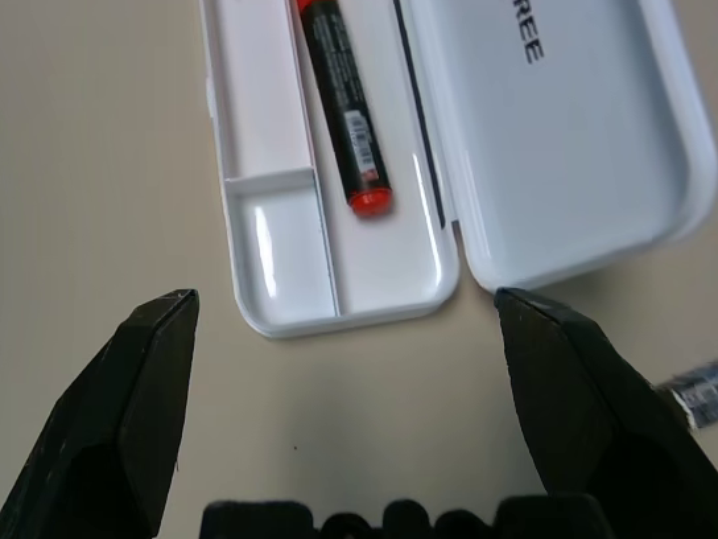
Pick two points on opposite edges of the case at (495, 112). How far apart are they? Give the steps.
True span ≈ 15.7 cm
Edge pixels: (217, 153), (694, 83)
Span in pixels = √((694 - 217)² + (153 - 83)²) = 482 px
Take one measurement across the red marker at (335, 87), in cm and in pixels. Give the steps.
True span ≈ 1.7 cm
Edge pixels: (319, 92), (360, 81)
Span in pixels = √((360 - 319)² + (92 - 81)²) = 42 px
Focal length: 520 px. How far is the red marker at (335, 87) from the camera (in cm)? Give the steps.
Depth = focal length × true span / span in pixels = 520 × 1.7 / 42 = 21.0 cm
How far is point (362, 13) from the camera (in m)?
0.224
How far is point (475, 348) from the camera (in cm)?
20.2
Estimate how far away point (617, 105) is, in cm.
13.1
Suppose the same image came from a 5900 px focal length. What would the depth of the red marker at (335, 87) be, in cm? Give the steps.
Depth = focal length × true span / span in pixels = 5900 × 1.7 / 42 = 238.8 cm
